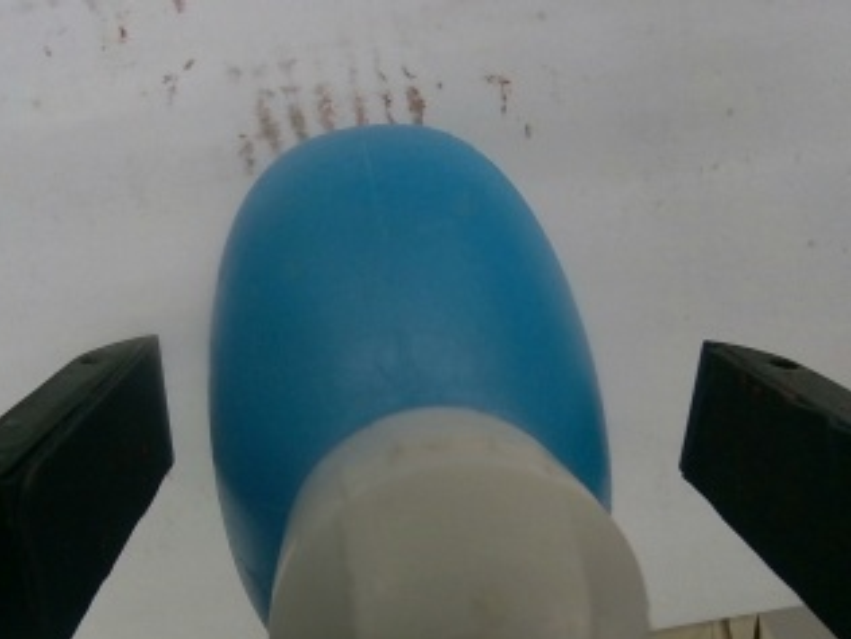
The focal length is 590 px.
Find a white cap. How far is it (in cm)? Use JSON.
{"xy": [456, 545], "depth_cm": 4.5}
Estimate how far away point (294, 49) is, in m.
0.217
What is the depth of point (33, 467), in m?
0.064
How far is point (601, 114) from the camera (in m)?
0.226
